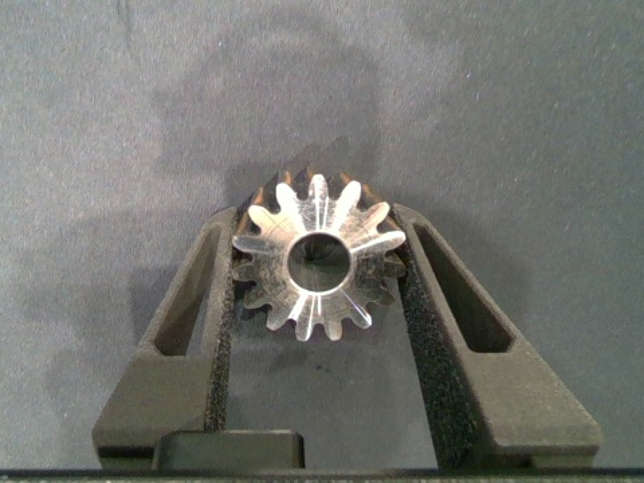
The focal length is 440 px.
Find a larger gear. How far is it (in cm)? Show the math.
Location: (321, 266)
Edge pixels: (319, 175), (319, 324)
Size in the image = 324 - 175 = 149 px
Actual size: about 3.7 cm
Depth = focal length * actual size / size in the image = 440 * 3.7 / 149 = 10.9 cm
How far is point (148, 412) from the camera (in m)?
0.07
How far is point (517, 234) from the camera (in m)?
0.12
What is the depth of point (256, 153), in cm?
11.8
